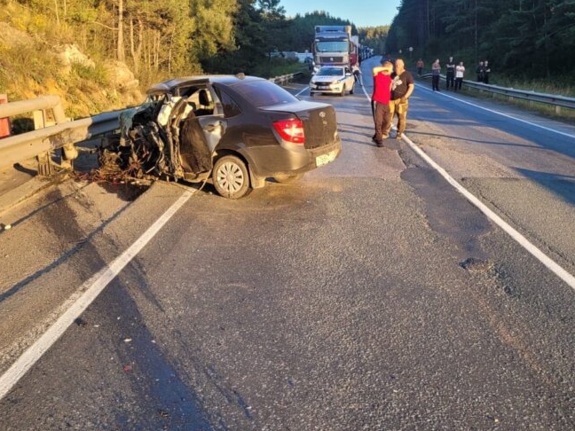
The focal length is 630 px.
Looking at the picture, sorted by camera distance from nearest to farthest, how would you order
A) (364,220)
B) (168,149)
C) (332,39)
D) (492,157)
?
1. (364,220)
2. (168,149)
3. (492,157)
4. (332,39)

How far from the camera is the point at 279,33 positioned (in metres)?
77.8

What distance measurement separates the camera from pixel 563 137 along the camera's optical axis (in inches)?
625

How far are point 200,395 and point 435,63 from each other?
38.5m

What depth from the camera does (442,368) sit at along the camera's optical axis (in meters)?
3.97

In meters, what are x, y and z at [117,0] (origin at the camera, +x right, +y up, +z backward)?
(-9.36, 11.85, -34.45)

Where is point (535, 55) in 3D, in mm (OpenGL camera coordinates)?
(21189, 13688, -53483)

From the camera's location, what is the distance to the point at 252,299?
17.0 feet

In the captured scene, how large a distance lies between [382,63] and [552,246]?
886 centimetres

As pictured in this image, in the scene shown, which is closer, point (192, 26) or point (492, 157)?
point (492, 157)

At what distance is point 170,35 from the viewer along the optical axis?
46542 millimetres

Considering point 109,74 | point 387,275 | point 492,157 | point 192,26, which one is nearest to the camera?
point 387,275

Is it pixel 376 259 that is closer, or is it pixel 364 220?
pixel 376 259

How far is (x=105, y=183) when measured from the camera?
33.4 feet

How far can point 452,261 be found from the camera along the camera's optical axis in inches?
240

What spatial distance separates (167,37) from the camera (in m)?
47.0

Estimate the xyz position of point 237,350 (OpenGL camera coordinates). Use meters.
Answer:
(-0.34, -0.92, -4.24)

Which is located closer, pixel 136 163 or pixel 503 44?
pixel 136 163

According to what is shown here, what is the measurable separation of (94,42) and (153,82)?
4.03 metres

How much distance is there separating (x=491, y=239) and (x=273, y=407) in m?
4.09

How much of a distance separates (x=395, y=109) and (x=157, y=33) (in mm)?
32561

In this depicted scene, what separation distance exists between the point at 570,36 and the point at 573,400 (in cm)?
4701

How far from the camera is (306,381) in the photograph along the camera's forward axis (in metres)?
3.82
